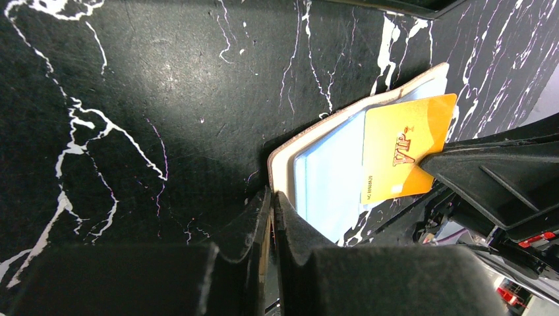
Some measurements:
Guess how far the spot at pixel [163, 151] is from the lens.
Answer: Approximately 10.4 centimetres
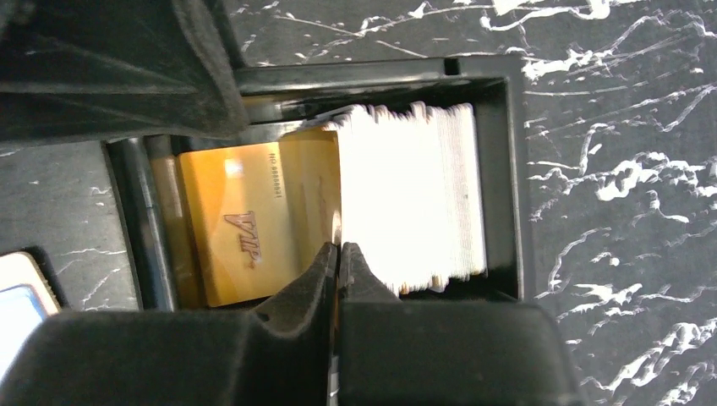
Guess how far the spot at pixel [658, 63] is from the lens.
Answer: Approximately 27.3 centimetres
